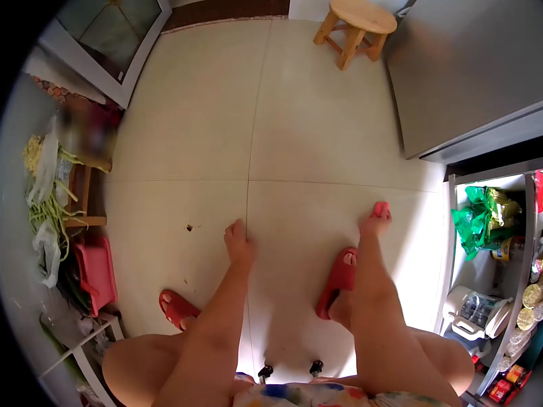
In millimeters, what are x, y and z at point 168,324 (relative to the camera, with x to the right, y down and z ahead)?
(-378, 406, 568)

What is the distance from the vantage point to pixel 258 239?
0.64 m

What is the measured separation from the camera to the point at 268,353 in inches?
23.99

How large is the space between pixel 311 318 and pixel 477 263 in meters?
0.72

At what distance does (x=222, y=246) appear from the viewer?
0.64 m

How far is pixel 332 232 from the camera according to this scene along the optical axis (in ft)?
2.07

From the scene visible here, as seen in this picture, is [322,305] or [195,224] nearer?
[322,305]

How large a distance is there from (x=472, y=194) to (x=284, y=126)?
738mm

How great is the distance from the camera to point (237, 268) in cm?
49.5

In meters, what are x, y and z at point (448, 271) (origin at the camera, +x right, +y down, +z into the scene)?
(0.634, 0.252, 0.526)

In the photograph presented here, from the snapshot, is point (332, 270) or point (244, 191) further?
point (244, 191)

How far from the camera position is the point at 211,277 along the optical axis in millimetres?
639

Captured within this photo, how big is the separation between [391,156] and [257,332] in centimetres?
77.6

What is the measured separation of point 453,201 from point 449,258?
0.22 meters

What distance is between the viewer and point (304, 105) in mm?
687

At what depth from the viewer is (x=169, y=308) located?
0.59 meters

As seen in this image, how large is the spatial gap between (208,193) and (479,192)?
963mm

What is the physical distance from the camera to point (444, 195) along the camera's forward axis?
617 mm

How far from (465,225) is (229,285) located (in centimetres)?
78.0

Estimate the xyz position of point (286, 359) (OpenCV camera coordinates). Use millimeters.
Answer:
(30, 564, 601)
